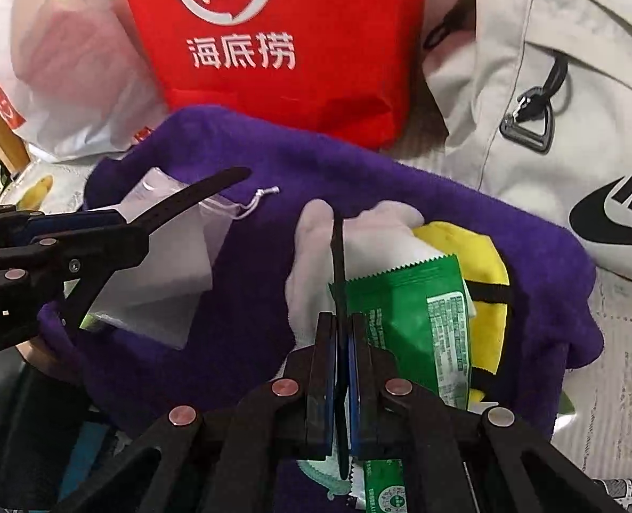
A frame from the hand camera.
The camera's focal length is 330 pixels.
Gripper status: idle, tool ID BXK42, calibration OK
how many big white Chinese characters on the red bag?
three
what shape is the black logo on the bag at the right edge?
It's a curved check mark, like a swoosh.
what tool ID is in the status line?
BXK42
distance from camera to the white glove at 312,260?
0.135 meters
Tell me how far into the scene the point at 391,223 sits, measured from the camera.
0.145 meters
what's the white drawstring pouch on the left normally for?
holding small items
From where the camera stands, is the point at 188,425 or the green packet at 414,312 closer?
the point at 188,425
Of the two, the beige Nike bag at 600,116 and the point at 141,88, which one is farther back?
the point at 141,88
